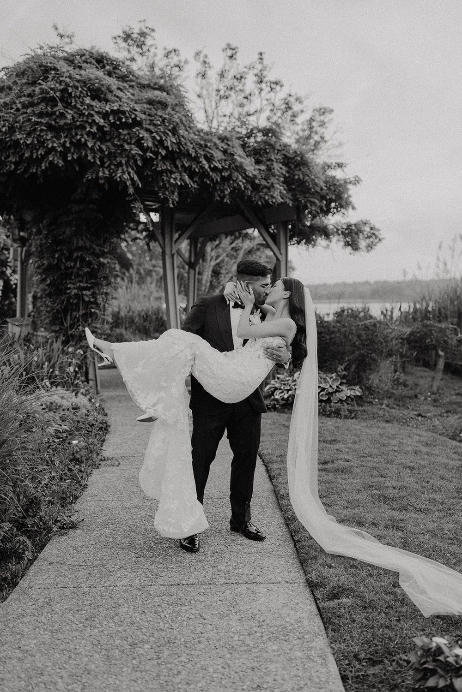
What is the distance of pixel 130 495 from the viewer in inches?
188

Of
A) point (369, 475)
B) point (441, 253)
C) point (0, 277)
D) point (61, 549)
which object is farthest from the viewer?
point (0, 277)

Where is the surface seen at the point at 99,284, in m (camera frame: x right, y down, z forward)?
(-2.15, -1.00, 9.24)

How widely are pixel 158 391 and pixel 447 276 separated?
1023 centimetres

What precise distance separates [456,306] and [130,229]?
263 inches

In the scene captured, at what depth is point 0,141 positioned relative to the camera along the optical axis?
7.75m

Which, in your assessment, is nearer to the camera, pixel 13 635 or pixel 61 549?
pixel 13 635

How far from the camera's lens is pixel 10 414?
3920 mm

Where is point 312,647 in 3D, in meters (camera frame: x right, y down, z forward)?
(0.37, 1.35, 2.54)

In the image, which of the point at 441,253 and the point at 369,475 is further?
the point at 441,253

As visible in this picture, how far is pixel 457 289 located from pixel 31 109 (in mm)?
8656

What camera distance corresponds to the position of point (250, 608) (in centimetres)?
287

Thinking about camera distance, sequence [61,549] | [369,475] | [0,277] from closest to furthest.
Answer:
[61,549]
[369,475]
[0,277]

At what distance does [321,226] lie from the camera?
13.0 metres

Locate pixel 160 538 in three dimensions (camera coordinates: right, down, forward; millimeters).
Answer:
(-482, 1310, 3850)

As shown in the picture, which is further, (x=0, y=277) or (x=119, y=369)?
(x=0, y=277)

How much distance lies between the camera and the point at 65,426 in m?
5.63

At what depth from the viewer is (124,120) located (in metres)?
7.59

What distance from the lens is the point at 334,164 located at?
35.5 ft

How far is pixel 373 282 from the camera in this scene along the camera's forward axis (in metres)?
11.7

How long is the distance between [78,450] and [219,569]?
110 inches

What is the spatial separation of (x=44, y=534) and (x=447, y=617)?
2567mm

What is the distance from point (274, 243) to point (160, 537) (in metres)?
8.23
